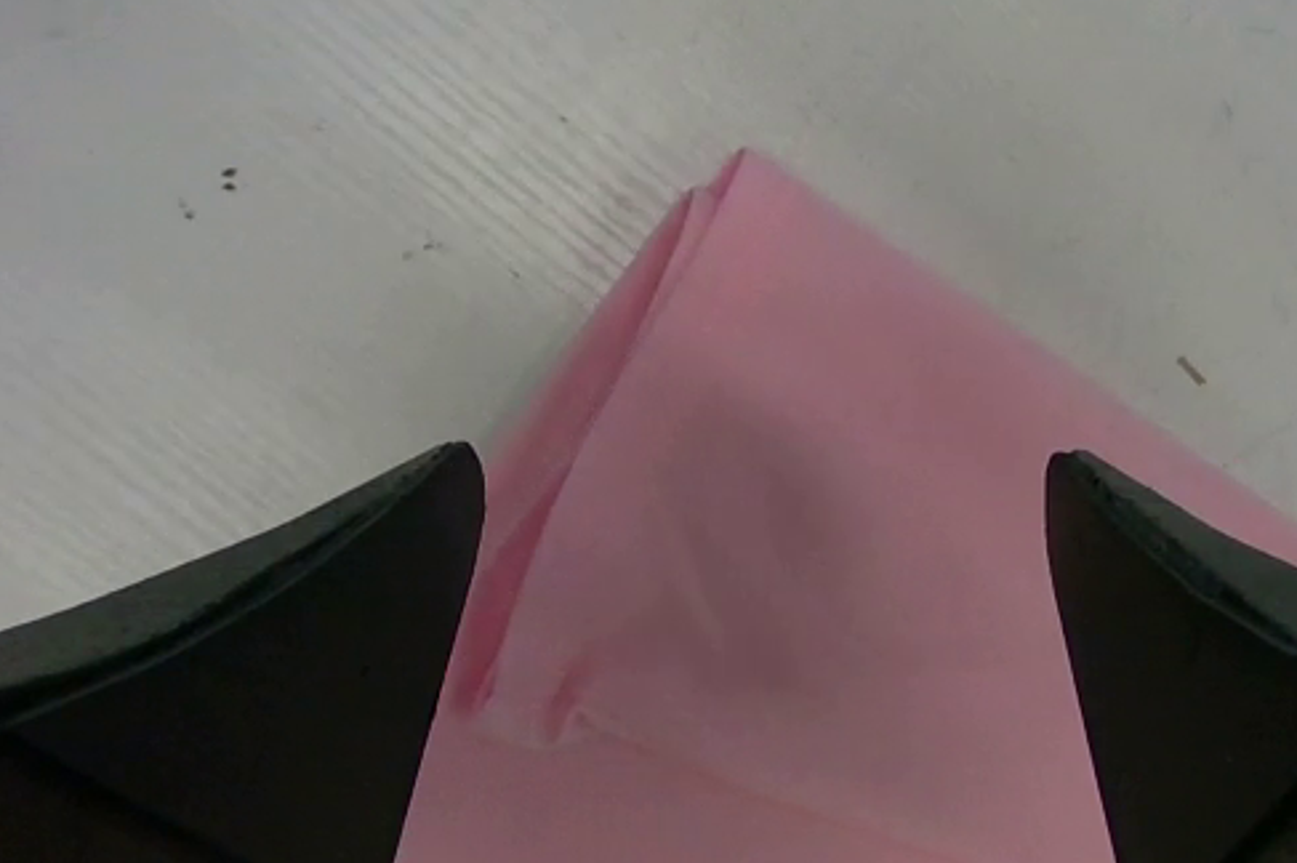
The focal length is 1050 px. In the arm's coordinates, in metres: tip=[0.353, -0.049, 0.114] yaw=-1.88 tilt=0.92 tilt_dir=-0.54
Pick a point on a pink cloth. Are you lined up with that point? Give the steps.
Pink cloth: at (757, 733)
Where the gripper would land if lowered vertically: (670, 421)
Error right in the image ≈ 0.022 m
Error up in the image ≈ -0.075 m
Image right, in the arm's axes = (cos(yaw), sin(yaw)) = (cos(-1.88), sin(-1.88)) = (-0.304, -0.953)
Image up, in the arm's axes = (-sin(yaw), cos(yaw)) = (0.953, -0.304)
Move = error right * image right + error up * image up = 0.022 * (-0.304, -0.953) + (-0.075) * (0.953, -0.304) = (-0.078, 0.002) m
Goal = tip + move = (0.353, -0.049) + (-0.078, 0.002) = (0.275, -0.047) m
Distance to move = sqrt((-0.078)^2 + 0.002^2) = 0.078 m
Lined up (within 0.02 m)? 0.078 >= 0.02, so no
